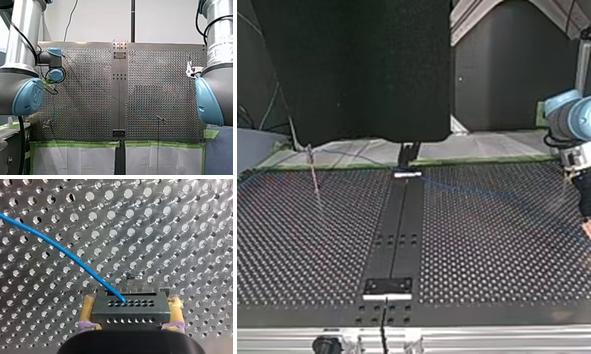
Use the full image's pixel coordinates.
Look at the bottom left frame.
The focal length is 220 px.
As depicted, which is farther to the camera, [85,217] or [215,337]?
[215,337]

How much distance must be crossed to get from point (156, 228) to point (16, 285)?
0.181m

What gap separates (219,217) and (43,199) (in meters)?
0.189

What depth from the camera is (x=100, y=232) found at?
24.6 cm

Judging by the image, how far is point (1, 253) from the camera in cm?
25.9

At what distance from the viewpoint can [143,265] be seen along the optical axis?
0.853 ft

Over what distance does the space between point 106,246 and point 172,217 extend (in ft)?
0.260

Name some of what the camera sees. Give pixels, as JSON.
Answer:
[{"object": "connector", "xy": [129, 317]}]

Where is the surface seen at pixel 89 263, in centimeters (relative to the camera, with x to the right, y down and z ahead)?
(-3.1, -0.4, 26.1)

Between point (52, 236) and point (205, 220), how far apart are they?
170mm

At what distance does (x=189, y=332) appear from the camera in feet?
0.970

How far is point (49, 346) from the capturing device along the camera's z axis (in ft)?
1.021

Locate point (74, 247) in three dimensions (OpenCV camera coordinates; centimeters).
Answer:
(-4.8, -2.2, 25.4)

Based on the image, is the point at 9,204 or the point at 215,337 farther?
the point at 215,337

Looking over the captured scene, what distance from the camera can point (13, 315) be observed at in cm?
29.5

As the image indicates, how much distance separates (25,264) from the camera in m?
0.265

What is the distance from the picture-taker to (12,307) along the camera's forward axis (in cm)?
28.8
